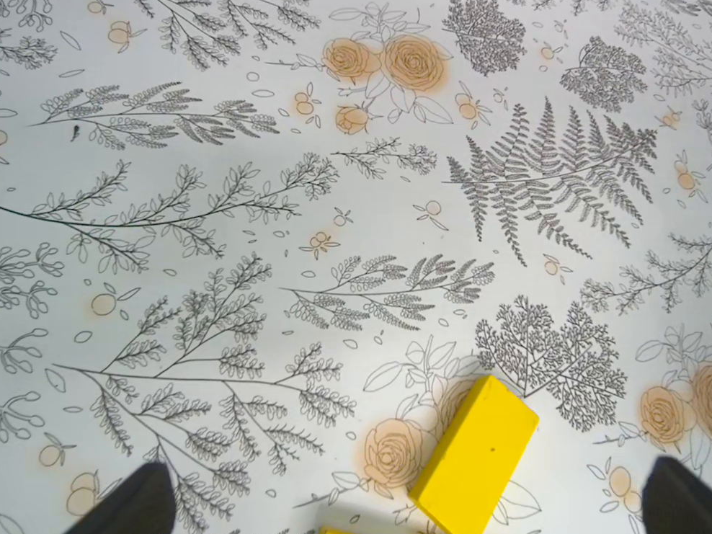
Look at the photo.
From the image, the width of the short yellow block seen at 459,488 is estimated at 3 centimeters.
The short yellow block seen at 459,488 has a depth from the camera of 20 centimeters.
